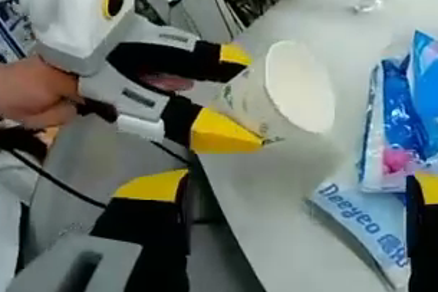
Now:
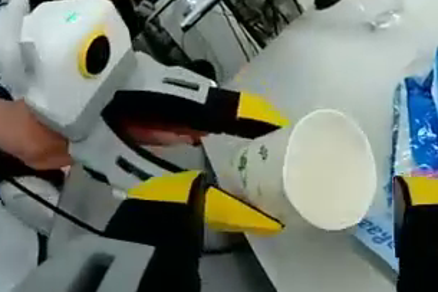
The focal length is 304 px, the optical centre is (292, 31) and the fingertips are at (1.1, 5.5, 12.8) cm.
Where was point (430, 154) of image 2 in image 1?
[402, 134]
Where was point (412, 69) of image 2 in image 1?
[390, 52]
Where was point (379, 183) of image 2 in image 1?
[350, 158]
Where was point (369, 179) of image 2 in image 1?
[335, 144]
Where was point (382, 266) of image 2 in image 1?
[350, 241]
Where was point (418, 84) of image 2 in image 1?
[395, 66]
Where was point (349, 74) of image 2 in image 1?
[330, 54]
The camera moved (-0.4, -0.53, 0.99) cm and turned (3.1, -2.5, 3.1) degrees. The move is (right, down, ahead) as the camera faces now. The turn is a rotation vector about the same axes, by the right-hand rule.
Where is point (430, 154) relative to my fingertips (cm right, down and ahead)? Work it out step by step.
In image 1: (402, 134)
Lens distortion: too large to triangulate
Estimated depth ≈ 19.3 cm
Right of the camera ≈ 10.1 cm
Down from the camera ≈ 9.0 cm
From the fingertips = (right, down, depth) − fingertips = (10.1, 9.0, 19.3) − (1.1, 5.5, 12.8) = (9.0, 3.5, 6.5) cm
Between the fingers? no
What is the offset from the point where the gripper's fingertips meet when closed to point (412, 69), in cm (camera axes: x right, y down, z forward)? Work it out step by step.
In image 1: (390, 52)
Lens distortion: small
With the camera's turn undone = (390, 52) rotated by (-3.1, 2.5, -3.1) degrees = (407, 63)
Parallax in y = 63 − 69 = -6 px, too small to triangulate
Estimated depth ≈ 25.8 cm
Right of the camera ≈ 10.9 cm
Down from the camera ≈ 3.5 cm
From the fingertips = (right, down, depth) − fingertips = (10.9, 3.5, 25.8) − (1.1, 5.5, 12.8) = (9.8, -2.0, 13.0) cm
Between the fingers? no
